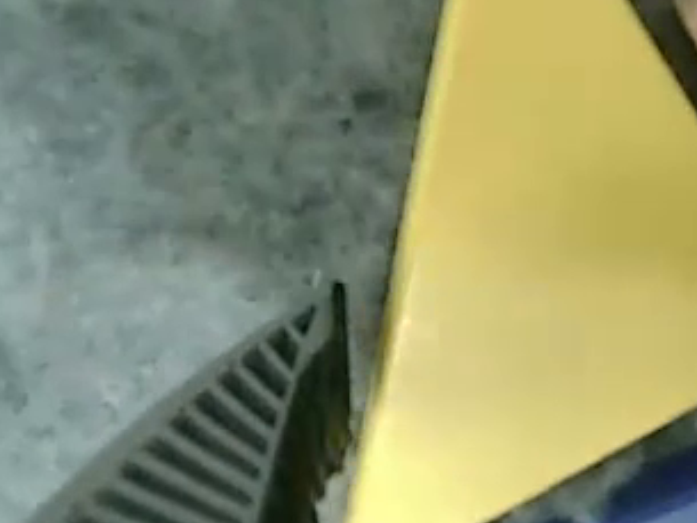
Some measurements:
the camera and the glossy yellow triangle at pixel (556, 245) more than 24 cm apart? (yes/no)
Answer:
No.
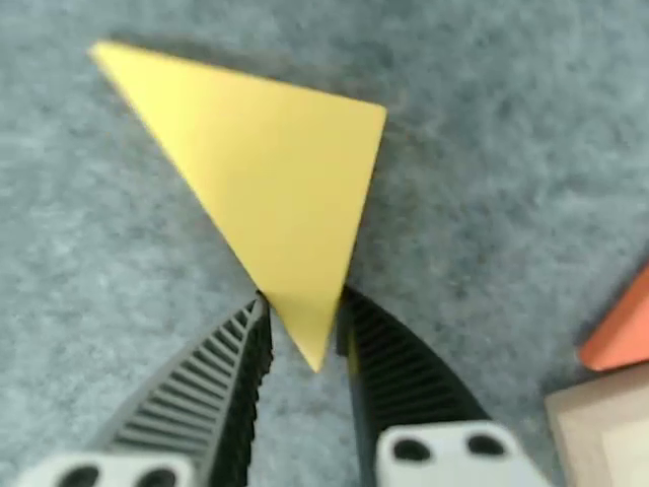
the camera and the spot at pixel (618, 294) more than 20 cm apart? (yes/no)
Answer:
No.
